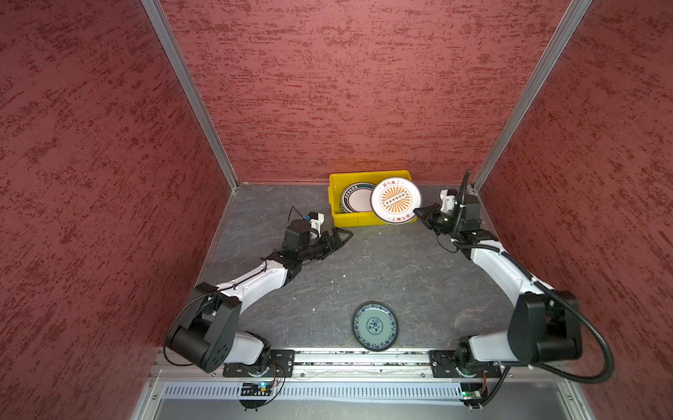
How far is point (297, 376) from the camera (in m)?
0.736
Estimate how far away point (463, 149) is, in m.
1.135
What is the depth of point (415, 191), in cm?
90.6
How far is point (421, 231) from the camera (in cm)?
107.7
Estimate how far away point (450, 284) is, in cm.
92.9
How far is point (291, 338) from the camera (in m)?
0.804
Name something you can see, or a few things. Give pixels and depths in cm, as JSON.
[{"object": "teal patterned small plate", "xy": [375, 324], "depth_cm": 82.8}, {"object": "white slotted cable duct", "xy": [451, 390], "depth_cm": 71.8}, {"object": "aluminium rail", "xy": [405, 363], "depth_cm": 76.9}]
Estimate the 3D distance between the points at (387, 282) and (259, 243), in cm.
52.7
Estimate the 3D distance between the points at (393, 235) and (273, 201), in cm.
56.9
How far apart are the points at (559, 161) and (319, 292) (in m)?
0.897
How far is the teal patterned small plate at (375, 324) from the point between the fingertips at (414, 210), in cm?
39.9
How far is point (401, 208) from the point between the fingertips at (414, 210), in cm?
4.7
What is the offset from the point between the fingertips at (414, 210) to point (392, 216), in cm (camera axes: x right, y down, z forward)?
-7.5, 2.0, 1.3
